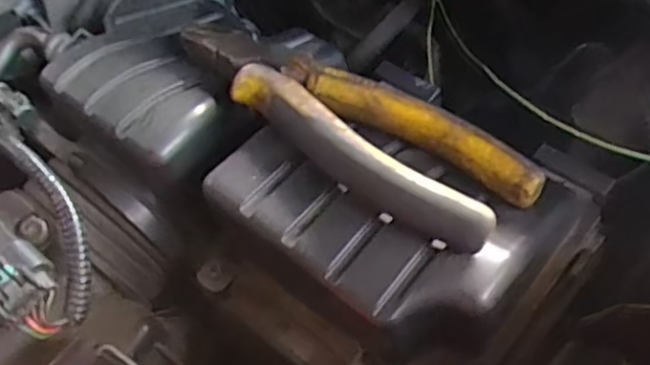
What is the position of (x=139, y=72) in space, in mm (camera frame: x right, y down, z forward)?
(-76, -45, 267)

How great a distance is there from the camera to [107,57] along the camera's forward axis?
271 millimetres

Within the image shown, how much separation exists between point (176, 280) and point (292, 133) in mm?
96

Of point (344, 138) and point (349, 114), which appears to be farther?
point (349, 114)

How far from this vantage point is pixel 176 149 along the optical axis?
24.7 centimetres

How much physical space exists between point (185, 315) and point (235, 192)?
0.290 ft

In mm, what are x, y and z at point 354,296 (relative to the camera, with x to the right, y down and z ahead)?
(10, 37, 213)

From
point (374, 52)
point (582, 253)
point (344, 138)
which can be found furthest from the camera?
point (374, 52)

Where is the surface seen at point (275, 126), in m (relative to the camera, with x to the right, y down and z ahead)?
(-0.018, -0.021, 0.241)

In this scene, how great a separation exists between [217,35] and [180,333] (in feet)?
0.431

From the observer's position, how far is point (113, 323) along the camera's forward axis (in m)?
0.273

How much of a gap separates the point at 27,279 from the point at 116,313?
0.054m

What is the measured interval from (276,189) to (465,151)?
71mm

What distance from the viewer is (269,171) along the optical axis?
0.233 m

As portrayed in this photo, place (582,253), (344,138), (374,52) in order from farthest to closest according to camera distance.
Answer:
(374,52) → (582,253) → (344,138)

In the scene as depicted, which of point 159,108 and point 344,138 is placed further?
point 159,108

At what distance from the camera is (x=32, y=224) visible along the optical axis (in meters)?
0.252

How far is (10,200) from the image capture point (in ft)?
0.846

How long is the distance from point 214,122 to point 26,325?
3.93 inches

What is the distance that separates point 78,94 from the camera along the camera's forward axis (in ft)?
0.859

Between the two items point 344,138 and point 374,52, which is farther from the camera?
point 374,52

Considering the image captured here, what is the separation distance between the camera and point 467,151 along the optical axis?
239 millimetres

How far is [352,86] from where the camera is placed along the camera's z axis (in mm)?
254
